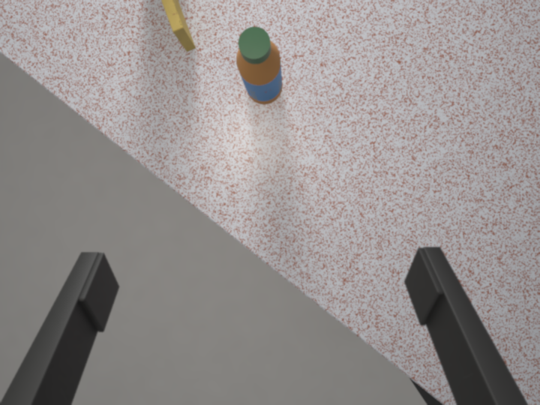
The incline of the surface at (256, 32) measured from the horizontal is 0 deg.
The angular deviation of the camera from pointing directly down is 3 deg.
